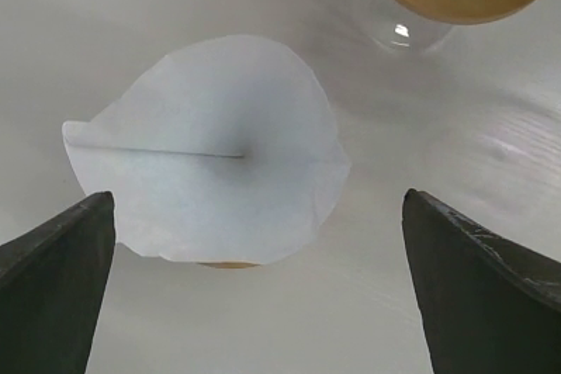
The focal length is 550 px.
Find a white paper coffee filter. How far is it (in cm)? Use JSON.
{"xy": [190, 175], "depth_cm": 22.7}
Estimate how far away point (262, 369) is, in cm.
42.6
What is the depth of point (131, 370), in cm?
43.4
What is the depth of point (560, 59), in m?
0.44
